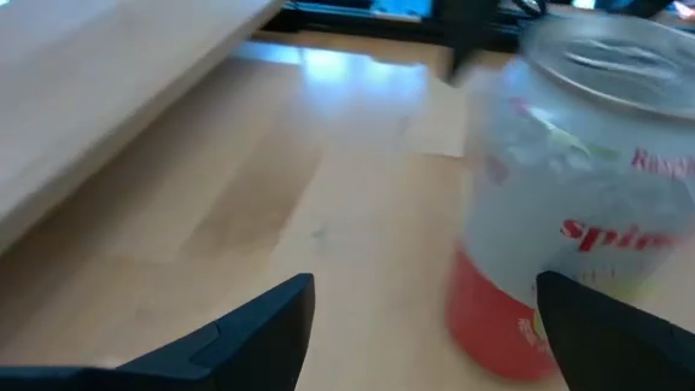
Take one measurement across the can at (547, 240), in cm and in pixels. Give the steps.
True size ~ 13.0 cm
Edges: (473, 356), (681, 33)
Size in pixels = sqrt((681 - 473)**2 + (356 - 33)**2) = 384 px
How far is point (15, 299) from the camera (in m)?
0.18
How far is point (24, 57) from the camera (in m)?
0.24
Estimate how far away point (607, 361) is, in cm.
7.8
